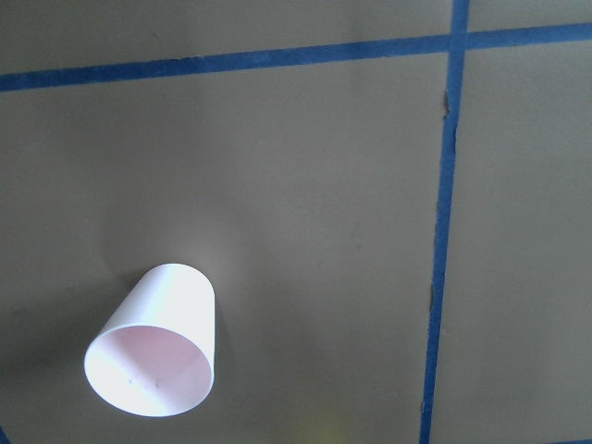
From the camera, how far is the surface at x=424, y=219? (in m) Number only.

0.315

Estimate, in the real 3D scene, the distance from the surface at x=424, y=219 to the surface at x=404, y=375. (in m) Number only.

0.156

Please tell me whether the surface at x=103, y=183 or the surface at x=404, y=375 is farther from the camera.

surface at x=404, y=375

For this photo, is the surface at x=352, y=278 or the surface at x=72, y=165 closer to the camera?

surface at x=72, y=165

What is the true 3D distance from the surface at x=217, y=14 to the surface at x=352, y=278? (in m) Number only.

0.208

